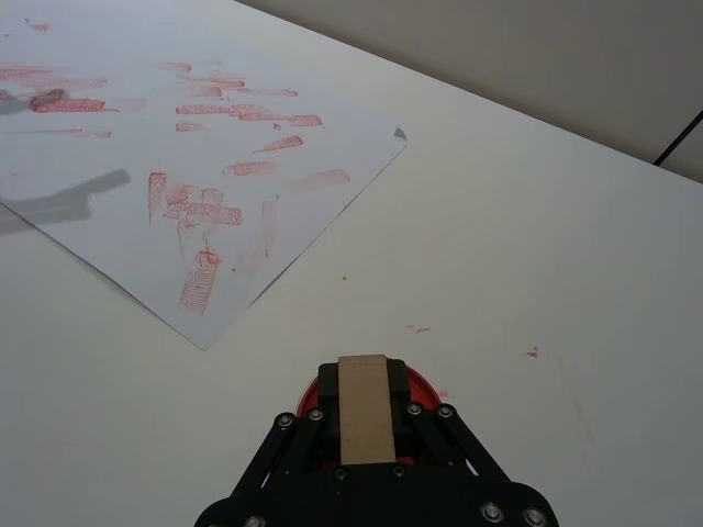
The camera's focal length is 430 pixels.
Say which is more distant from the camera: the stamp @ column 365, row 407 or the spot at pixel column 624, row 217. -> The spot at pixel column 624, row 217 sits farther back.
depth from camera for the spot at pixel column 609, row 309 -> 25.0 cm, roughly.
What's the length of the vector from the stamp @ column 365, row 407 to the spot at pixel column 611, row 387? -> Estimated: 14.9 cm.
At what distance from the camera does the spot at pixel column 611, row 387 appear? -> Estimated at 21.8 cm.
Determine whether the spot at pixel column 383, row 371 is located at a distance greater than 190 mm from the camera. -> no
